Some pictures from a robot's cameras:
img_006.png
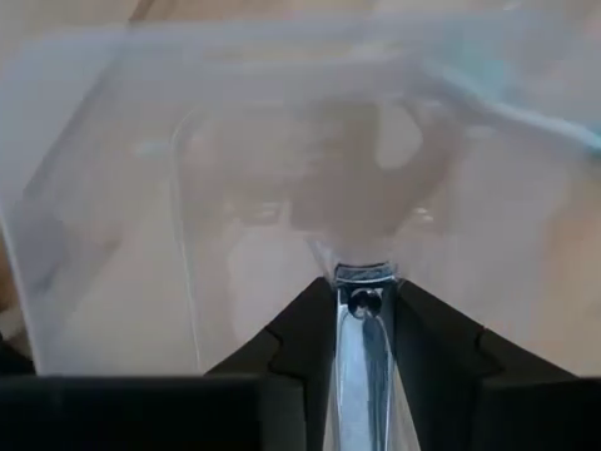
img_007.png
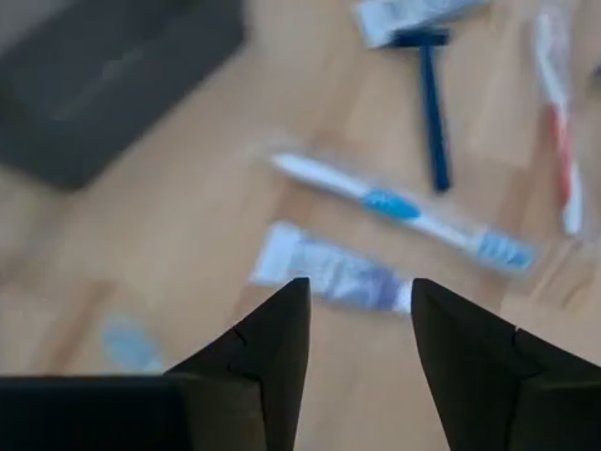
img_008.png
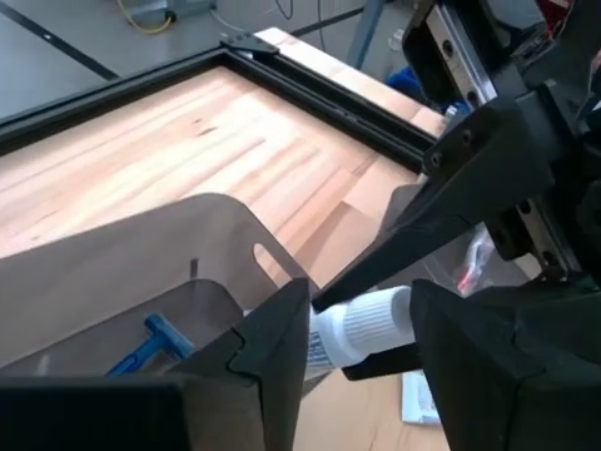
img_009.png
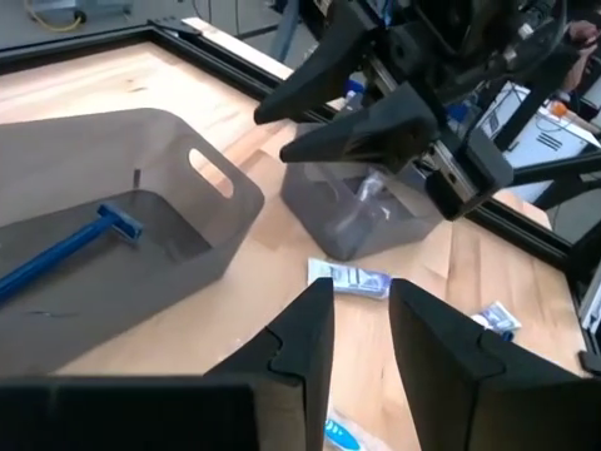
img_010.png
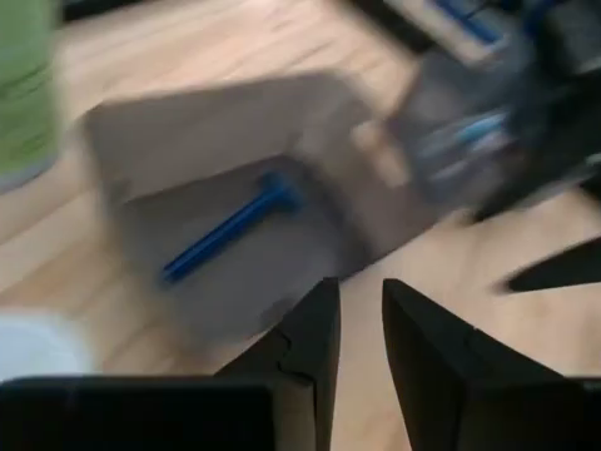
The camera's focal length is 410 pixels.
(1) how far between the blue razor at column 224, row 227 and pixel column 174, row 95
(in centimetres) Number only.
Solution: 9
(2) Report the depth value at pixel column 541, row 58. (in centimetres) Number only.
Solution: 19
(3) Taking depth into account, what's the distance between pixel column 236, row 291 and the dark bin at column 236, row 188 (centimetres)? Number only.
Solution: 8
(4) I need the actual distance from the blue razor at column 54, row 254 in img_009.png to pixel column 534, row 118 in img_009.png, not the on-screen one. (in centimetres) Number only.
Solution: 193
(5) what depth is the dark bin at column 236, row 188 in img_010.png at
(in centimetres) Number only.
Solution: 31
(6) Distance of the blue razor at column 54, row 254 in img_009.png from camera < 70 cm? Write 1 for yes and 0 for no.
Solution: 1
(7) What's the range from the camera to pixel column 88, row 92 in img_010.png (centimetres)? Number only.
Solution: 31
